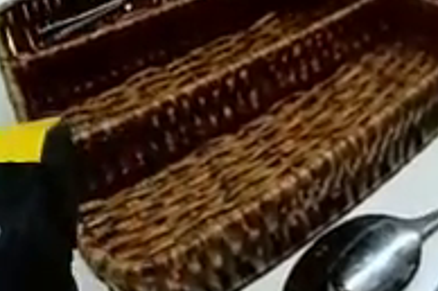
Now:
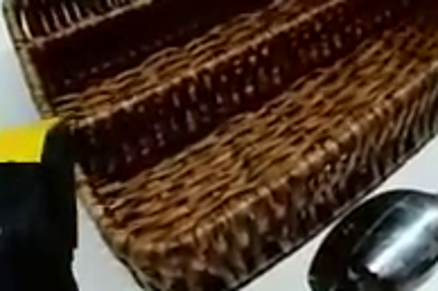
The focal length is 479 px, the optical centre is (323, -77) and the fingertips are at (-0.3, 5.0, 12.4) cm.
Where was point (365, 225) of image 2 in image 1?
[338, 248]
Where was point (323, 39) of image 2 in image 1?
[302, 63]
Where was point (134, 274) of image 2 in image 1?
[111, 290]
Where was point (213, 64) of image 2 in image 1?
[192, 87]
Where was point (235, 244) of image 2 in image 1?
[210, 265]
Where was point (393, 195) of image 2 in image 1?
[366, 219]
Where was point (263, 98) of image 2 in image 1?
[241, 120]
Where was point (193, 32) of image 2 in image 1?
[174, 53]
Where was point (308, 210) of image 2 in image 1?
[281, 233]
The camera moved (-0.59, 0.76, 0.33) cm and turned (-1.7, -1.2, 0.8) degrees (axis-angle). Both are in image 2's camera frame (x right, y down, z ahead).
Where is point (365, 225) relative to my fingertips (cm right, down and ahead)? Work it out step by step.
In image 1: (338, 248)
Lens distortion: too large to triangulate
Estimated depth: about 17.6 cm
Right of the camera: about 1.8 cm
Down from the camera: about 13.0 cm
Offset = (right, down, depth) - fingertips = (1.8, 13.0, 17.6) - (-0.3, 5.0, 12.4) = (2.1, 8.0, 5.2) cm
Would closing now pinch that exact spot? no
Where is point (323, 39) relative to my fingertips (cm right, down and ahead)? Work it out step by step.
In image 1: (302, 63)
Lens distortion: small
With the camera's turn undone = (302, 63) rotated by (1.7, 1.2, -0.8) degrees = (314, 48)
Shift in x = 314 - 323 = -9 px, too small to triangulate
Estimated depth: about 28.2 cm
Right of the camera: about 0.0 cm
Down from the camera: about 7.0 cm
Offset = (right, down, depth) - fingertips = (0.0, 7.0, 28.2) - (-0.3, 5.0, 12.4) = (0.3, 2.0, 15.8) cm
Would closing now pinch that exact spot? no
